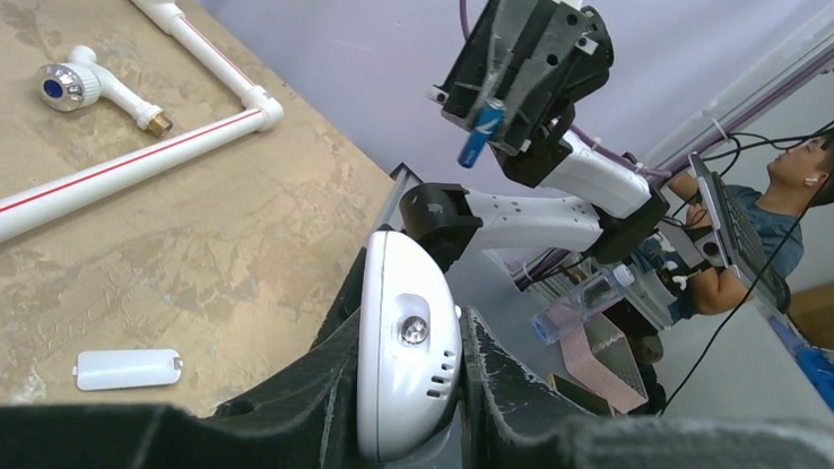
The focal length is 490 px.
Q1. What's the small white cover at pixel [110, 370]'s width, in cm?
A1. 2.5

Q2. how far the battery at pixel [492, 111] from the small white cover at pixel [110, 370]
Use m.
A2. 0.298

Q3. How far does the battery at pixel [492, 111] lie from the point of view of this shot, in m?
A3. 0.259

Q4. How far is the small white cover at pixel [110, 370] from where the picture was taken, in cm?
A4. 31.8

